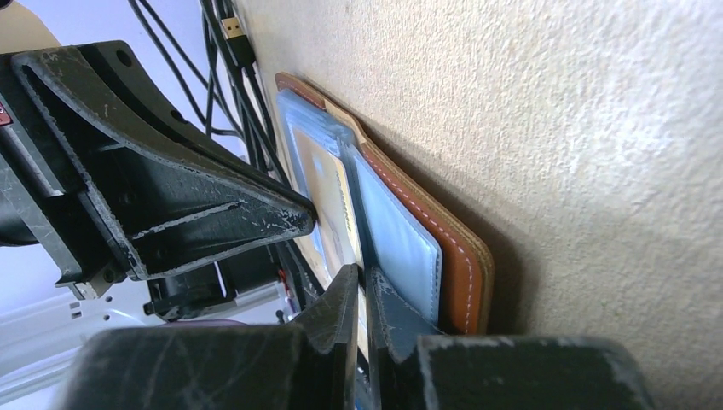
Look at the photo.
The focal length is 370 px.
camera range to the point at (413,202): 0.095 meters.
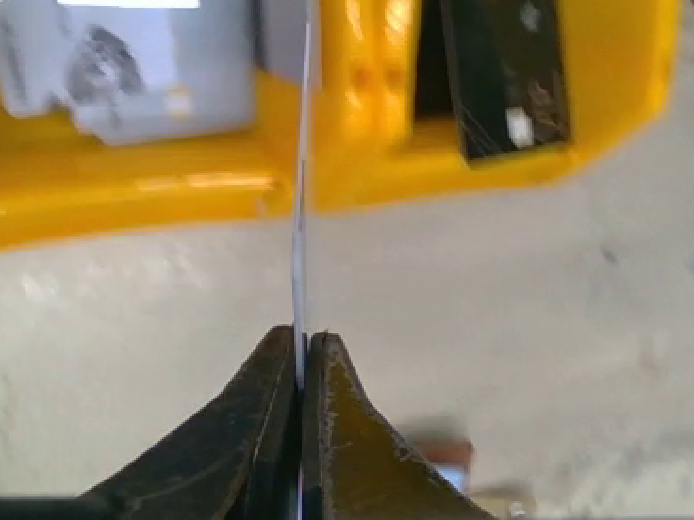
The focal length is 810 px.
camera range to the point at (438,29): 0.282 meters.
